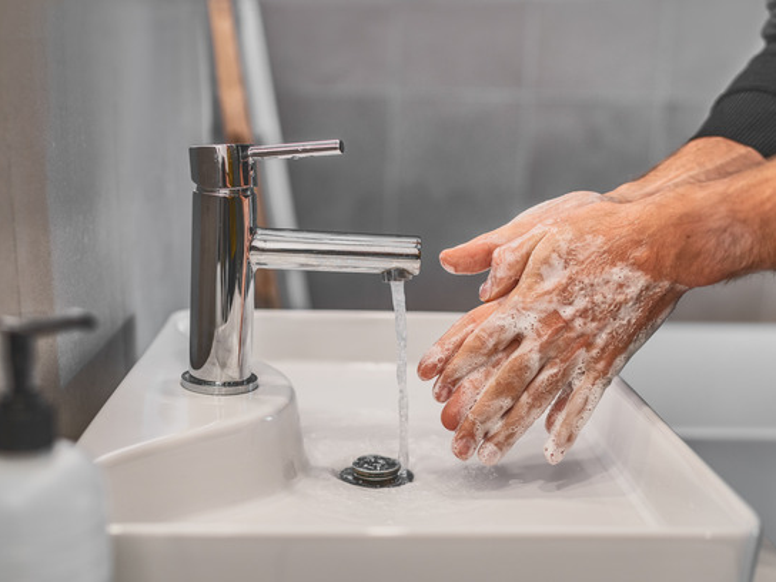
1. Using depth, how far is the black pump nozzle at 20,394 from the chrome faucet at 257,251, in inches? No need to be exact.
The distance is about 12 in.
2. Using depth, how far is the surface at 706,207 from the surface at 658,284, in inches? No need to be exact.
The distance is about 2 in.
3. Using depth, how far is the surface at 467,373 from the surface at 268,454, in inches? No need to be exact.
The distance is about 5 in.
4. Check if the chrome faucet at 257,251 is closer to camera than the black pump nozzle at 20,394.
No
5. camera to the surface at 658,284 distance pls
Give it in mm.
Looks like 790 mm.
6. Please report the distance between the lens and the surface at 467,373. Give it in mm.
I'd say 797 mm.
